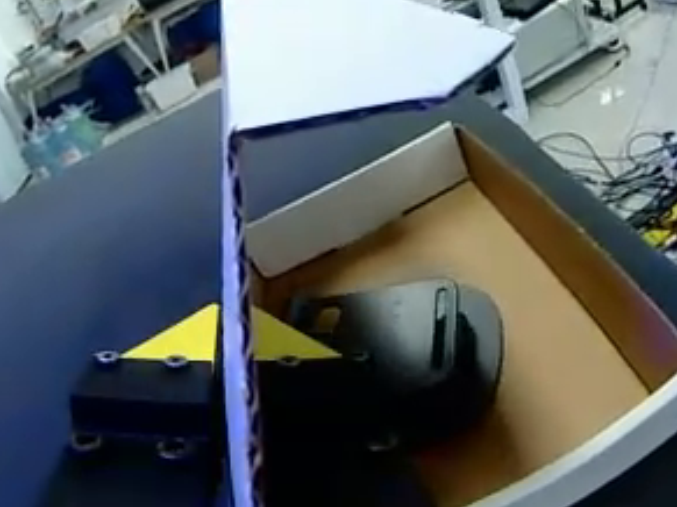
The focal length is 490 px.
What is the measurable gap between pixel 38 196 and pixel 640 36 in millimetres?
2242

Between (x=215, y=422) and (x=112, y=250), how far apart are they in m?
0.365

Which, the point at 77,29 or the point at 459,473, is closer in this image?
the point at 459,473

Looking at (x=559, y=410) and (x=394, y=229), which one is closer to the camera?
(x=559, y=410)

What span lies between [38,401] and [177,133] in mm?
406

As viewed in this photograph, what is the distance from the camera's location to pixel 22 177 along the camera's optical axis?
12.370ft

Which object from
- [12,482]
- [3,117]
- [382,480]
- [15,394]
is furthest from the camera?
[3,117]

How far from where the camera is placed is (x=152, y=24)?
3831 mm

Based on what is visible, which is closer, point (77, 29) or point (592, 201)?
point (592, 201)

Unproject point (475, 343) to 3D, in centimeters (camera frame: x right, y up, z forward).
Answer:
(5.6, -3.8, 19.2)

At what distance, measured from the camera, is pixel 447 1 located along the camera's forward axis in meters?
1.972

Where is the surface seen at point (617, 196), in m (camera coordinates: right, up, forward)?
(0.777, 0.104, 1.201)

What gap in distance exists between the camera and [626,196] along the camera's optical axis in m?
1.188

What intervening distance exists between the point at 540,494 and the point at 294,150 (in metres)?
0.345

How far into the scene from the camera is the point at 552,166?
264 mm

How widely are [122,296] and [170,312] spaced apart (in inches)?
2.42

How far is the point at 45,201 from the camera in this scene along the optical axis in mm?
593

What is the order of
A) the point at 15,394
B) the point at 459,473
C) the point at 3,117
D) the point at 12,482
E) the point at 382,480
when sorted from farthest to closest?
the point at 3,117 > the point at 15,394 > the point at 12,482 > the point at 459,473 > the point at 382,480

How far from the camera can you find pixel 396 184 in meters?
0.275

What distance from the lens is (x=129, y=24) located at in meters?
3.734

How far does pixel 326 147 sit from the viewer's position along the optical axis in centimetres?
39.1

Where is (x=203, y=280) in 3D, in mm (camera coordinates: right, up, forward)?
(-87, -19, 315)

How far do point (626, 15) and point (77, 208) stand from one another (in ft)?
7.935
